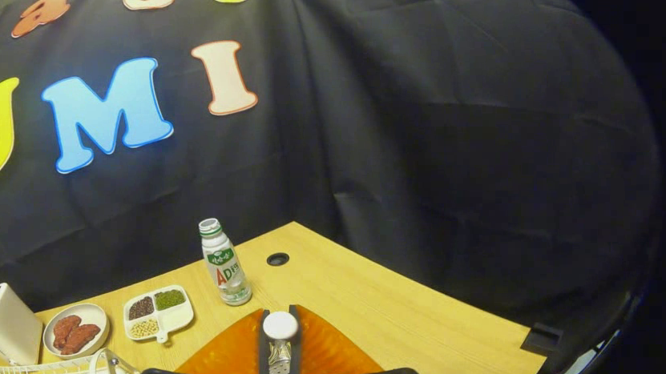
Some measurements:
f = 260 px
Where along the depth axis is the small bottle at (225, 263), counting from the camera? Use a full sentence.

The estimated depth of the small bottle at (225, 263) from the camera is 14.8 in.

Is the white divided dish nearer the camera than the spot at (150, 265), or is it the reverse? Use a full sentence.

Weighing the white divided dish against the spot at (150, 265) for camera distance, the nearer is the white divided dish.

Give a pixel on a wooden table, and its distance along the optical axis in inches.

(405, 317), 13.8 in

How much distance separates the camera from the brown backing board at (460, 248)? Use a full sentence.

The camera can't see the brown backing board from here.

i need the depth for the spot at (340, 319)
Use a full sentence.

Along the camera's viewing axis, the spot at (340, 319) is 14.3 in out.

